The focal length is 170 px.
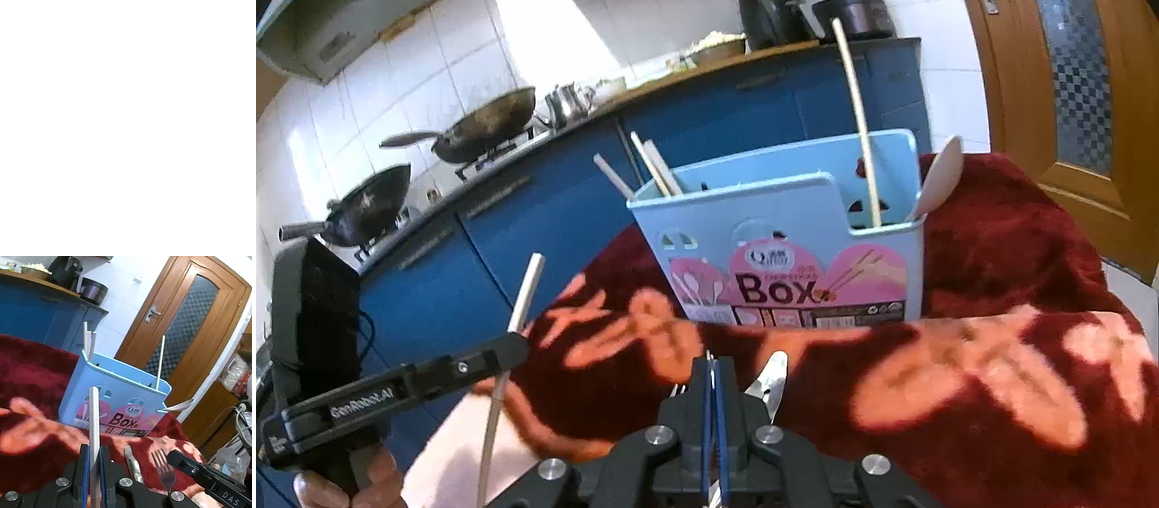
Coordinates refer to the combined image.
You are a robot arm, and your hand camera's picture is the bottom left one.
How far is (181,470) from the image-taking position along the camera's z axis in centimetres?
17.1

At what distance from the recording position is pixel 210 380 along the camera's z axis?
150.9 centimetres

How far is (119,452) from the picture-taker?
0.799ft

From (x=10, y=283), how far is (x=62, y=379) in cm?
45.1

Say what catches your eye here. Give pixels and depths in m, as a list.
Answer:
- white chopstick (94, 427): 0.118 m
- fork (164, 471): 0.259 m

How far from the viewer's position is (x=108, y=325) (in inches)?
61.09

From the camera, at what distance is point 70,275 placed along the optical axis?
95.6 centimetres

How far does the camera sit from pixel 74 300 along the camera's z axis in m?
0.907

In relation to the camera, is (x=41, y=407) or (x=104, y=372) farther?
(x=41, y=407)

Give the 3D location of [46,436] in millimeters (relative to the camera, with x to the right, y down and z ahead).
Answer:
(-103, 70, 190)

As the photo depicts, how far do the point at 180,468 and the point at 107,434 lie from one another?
0.139 m

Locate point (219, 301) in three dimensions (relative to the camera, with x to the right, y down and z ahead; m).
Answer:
(0.941, -0.811, 1.292)

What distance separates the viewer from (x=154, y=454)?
0.287 metres

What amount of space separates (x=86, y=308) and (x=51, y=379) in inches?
38.31

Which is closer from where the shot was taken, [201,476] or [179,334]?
[201,476]

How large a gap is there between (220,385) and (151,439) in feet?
3.917

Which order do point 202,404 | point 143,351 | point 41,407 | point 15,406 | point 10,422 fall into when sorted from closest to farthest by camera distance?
1. point 10,422
2. point 15,406
3. point 41,407
4. point 202,404
5. point 143,351

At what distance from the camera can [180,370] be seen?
155.0cm
